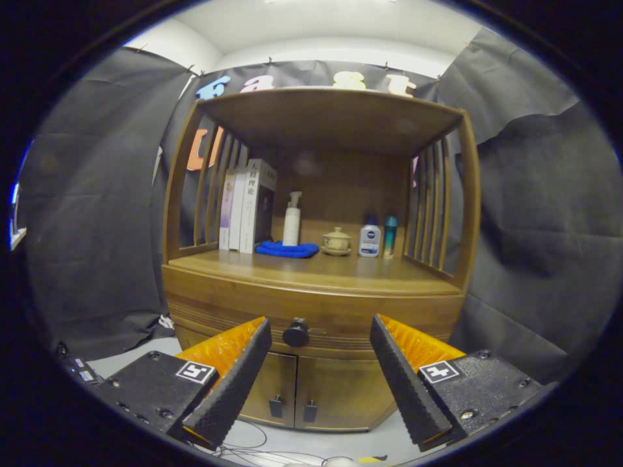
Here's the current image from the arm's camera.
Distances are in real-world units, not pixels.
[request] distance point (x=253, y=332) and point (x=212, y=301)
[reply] around 23.1 cm
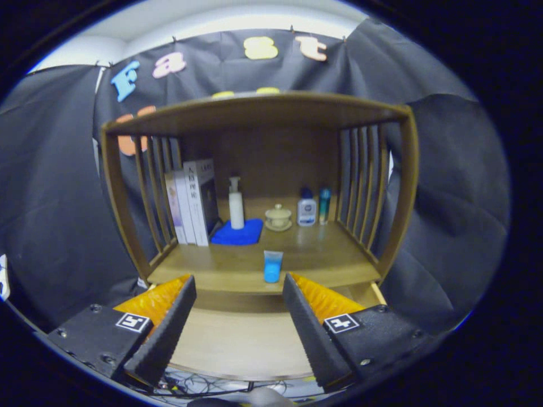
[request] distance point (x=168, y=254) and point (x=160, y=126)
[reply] around 39.2 cm
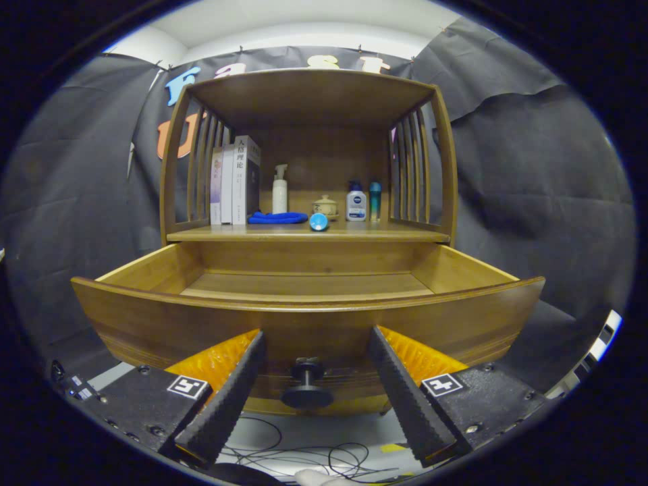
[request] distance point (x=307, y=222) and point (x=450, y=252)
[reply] around 34.7 cm
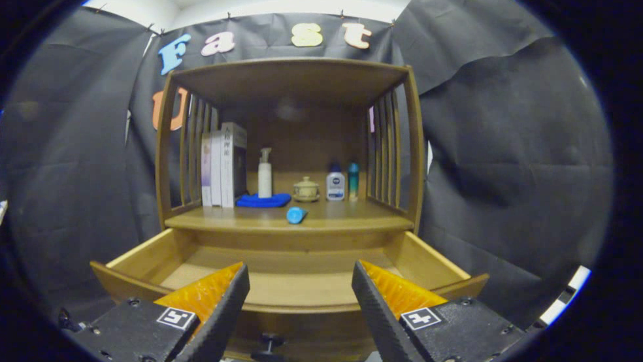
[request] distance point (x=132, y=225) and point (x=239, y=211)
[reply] around 93.6 cm
